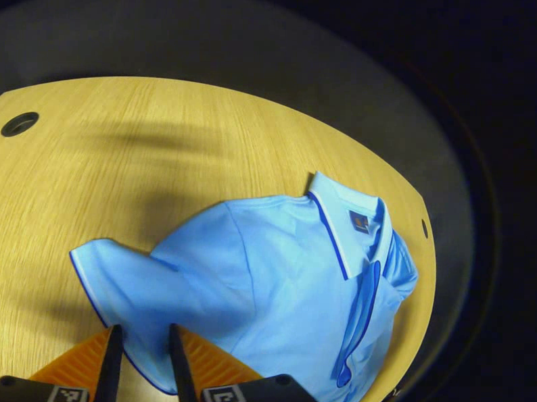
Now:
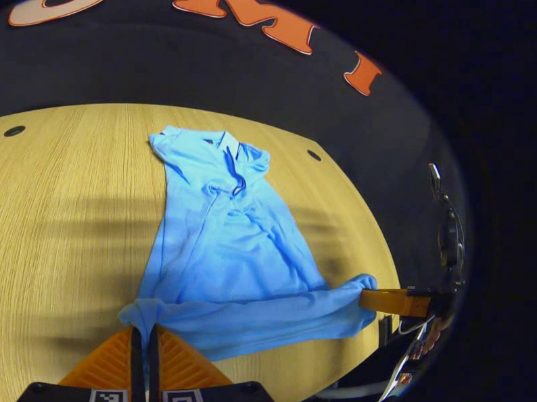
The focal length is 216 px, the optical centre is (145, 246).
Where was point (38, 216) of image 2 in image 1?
hidden
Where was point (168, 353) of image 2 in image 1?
on the gripper
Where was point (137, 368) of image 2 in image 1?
on the gripper
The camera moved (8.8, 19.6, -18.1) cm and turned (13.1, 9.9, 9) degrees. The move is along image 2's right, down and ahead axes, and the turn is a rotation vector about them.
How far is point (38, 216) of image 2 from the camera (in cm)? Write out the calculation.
In image 1: hidden, so can't triangulate
Depth by eye ≈ 27.3 cm
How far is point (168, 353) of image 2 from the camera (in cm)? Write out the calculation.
In image 1: it moves with the camera, so can't triangulate
Depth by eye ≈ 11.0 cm
